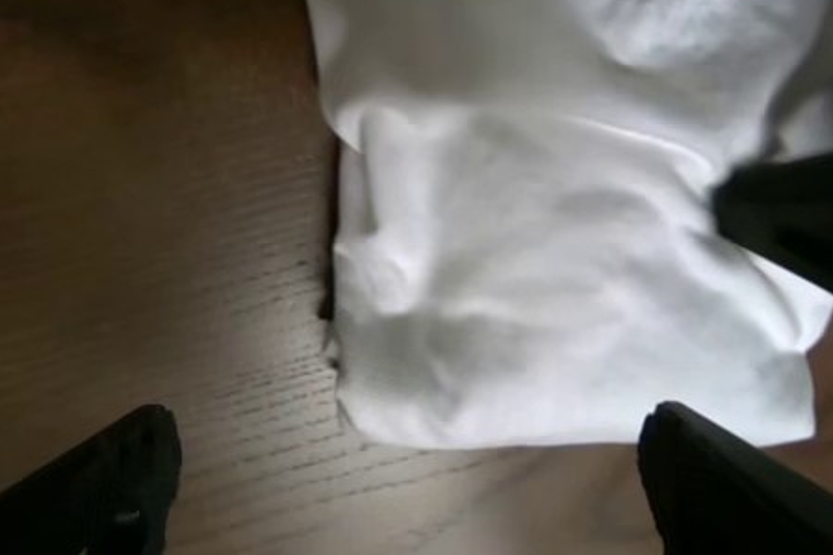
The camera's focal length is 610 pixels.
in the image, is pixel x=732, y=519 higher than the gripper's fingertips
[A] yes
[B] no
[B] no
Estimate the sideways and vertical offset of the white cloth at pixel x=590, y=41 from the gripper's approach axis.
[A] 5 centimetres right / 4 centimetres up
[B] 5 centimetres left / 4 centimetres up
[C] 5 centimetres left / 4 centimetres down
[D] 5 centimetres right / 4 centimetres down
[A] 5 centimetres right / 4 centimetres up
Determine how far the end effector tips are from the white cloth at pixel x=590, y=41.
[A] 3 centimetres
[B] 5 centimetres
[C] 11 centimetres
[C] 11 centimetres
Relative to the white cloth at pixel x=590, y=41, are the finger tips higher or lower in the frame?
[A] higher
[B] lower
[B] lower
